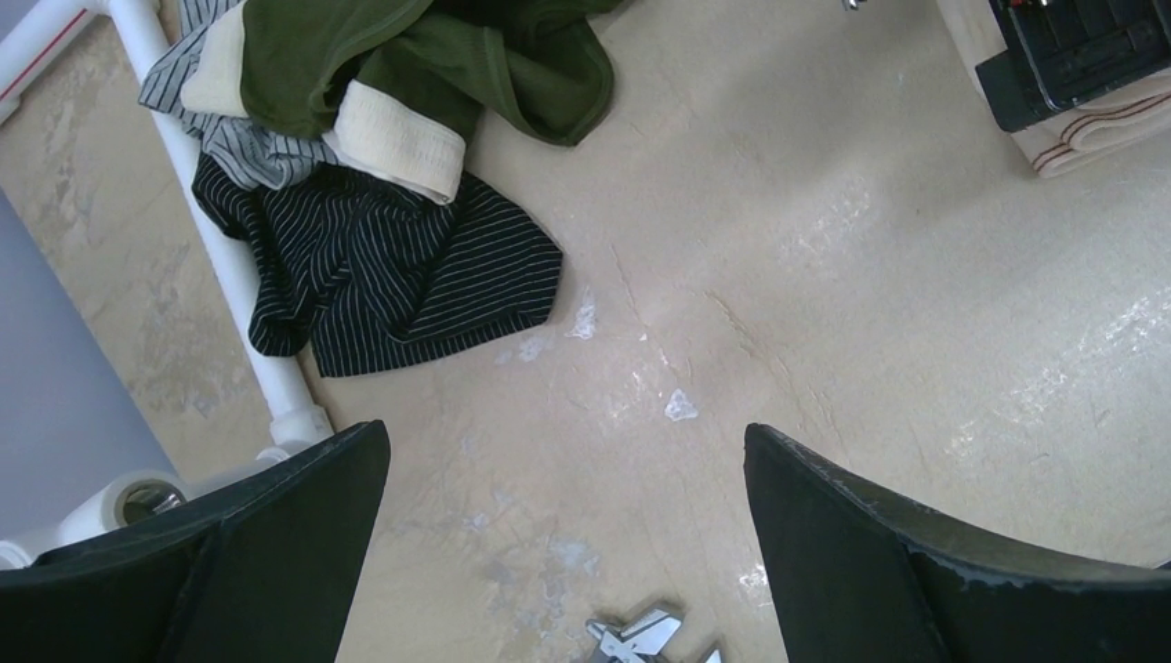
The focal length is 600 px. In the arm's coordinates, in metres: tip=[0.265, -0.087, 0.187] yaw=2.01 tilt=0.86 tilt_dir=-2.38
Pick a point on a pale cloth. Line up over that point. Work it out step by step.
Pale cloth: pixel (1043, 141)
Where the gripper would land: (691, 369)
Error right in the image ~ 0.152 m
Error up in the image ~ 0.105 m
Image right, in the arm's axes = (cos(yaw), sin(yaw)) = (cos(2.01), sin(2.01)) = (-0.425, 0.905)
Image up, in the arm's axes = (-sin(yaw), cos(yaw)) = (-0.905, -0.425)
Move = error right * image right + error up * image up = 0.152 * (-0.425, 0.905) + 0.105 * (-0.905, -0.425) = (-0.160, 0.093) m
Goal = tip + move = (0.265, -0.087) + (-0.160, 0.093) = (0.105, 0.006) m
Length of the move = sqrt((-0.160)**2 + 0.093**2) = 0.185 m
Lined up already (within 0.02 m)? 0.185 >= 0.02, so no
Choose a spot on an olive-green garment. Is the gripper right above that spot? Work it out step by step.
Olive-green garment: pixel (461, 55)
Where the gripper would land: (691, 369)
Error right in the image ~ -0.099 m
Error up in the image ~ 0.151 m
Image right, in the arm's axes = (cos(yaw), sin(yaw)) = (cos(2.01), sin(2.01)) = (-0.425, 0.905)
Image up, in the arm's axes = (-sin(yaw), cos(yaw)) = (-0.905, -0.425)
Move = error right * image right + error up * image up = -0.099 * (-0.425, 0.905) + 0.151 * (-0.905, -0.425) = (-0.095, -0.154) m
Goal = tip + move = (0.265, -0.087) + (-0.095, -0.154) = (0.170, -0.241) m
Length of the move = sqrt((-0.095)**2 + (-0.154)**2) = 0.181 m
Lined up (within 0.02 m)? 0.181 >= 0.02, so no
